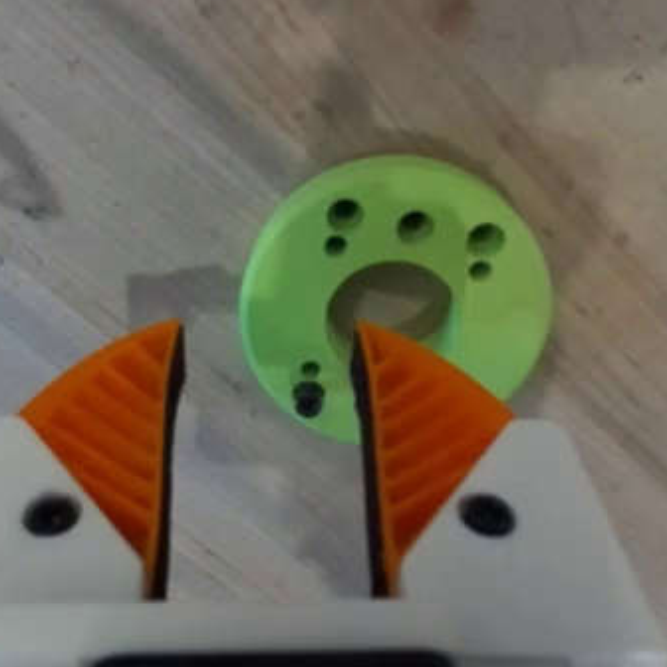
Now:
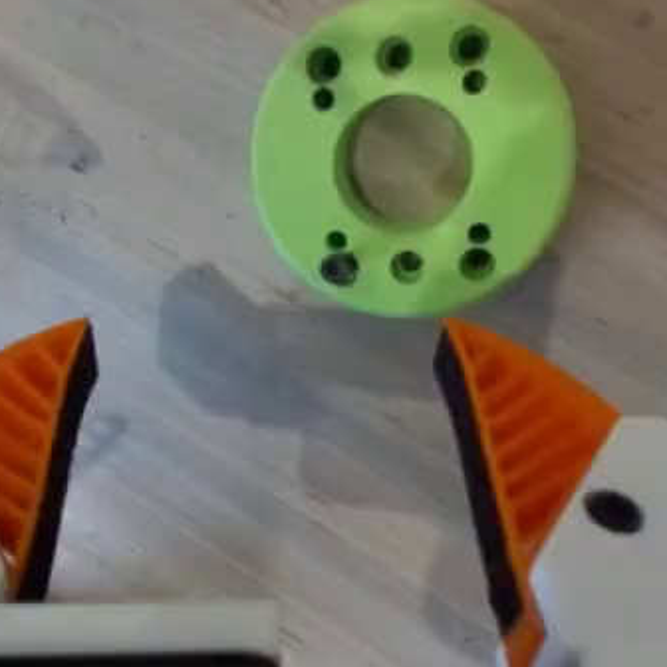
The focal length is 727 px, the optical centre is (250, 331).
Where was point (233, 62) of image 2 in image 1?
[236, 160]
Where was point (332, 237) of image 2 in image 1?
[306, 366]
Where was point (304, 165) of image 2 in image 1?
[299, 300]
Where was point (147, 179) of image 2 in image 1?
[112, 247]
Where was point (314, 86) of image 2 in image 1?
[330, 232]
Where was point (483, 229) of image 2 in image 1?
hidden
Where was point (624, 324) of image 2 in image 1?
hidden
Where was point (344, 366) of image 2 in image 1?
[274, 456]
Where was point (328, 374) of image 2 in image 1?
[257, 460]
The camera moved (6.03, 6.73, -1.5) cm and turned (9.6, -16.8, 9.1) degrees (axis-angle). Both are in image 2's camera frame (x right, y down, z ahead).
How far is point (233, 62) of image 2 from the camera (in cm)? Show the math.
In image 1: (236, 160)
Lens distortion: small
Corrected for the turn = (236, 160) rotated by (-9.6, 16.8, -9.1) degrees = (434, 269)
Disparity in y = 269 - 62 = 207 px
Pixels from centre = 269 - 331 = -62 px
Depth = (focal length * move down - pixels from centre * move ahead) / disparity = (727 * 6.73 - (-62) * (-1.5)) / 207 = (4892.71 - 93) / 207 = 4799.71 / 207 = 23.2 cm
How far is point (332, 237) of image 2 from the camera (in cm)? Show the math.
In image 1: (306, 366)
Lens distortion: small
Corrected for the turn = (306, 366) rotated by (-9.6, 16.8, -9.1) degrees = (551, 469)
Disparity in y = 469 - 237 = 232 px
Pixels from centre = 469 - 331 = 138 px
Depth = (focal length * move down - pixels from centre * move ahead) / disparity = (727 * 6.73 - 138 * (-1.5)) / 232 = (4892.71 - (-207)) / 232 = 5099.71 / 232 = 22.0 cm
